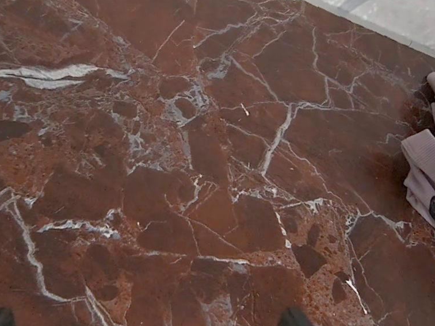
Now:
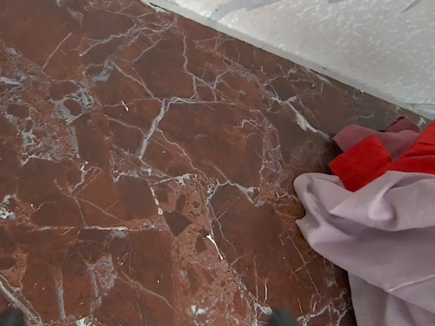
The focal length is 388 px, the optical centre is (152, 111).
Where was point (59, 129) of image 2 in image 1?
[170, 133]
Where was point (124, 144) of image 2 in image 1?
[244, 156]
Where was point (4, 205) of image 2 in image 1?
[108, 221]
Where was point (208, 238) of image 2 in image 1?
[348, 284]
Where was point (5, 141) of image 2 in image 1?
[110, 144]
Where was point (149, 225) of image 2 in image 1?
[275, 261]
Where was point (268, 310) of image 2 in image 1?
out of view
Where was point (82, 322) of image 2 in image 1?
out of view
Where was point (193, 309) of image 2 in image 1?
out of view
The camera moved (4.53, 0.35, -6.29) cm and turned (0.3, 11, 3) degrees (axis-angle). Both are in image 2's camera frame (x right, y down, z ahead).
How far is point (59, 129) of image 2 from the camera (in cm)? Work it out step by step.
Same point in image 1: (170, 133)
Lens distortion: small
Corrected for the turn = (170, 133) rotated by (-0.3, -11, -3) degrees = (96, 136)
Disparity in x = 96 - 59 = 37 px
Pixels from centre = 96 - 152 = -56 px
Depth = (focal length × move right - pixels from centre × move ahead) / disparity = (388 × 4.53 - (-56) × (-6.29)) / 37 = (1757.64 - 352.24) / 37 = 1405.4 / 37 = 38.0 cm
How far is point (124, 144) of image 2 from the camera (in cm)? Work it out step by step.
Same point in image 1: (244, 156)
Lens distortion: small
Corrected for the turn = (244, 156) rotated by (-0.3, -11, -3) degrees = (170, 154)
Disparity in x = 170 - 124 = 46 px
Pixels from centre = 170 - 152 = 18 px
Depth = (focal length × move right - pixels from centre × move ahead) / disparity = (388 × 4.53 - 18 × (-6.29)) / 46 = (1757.64 - (-113.22)) / 46 = 1870.86 / 46 = 40.7 cm
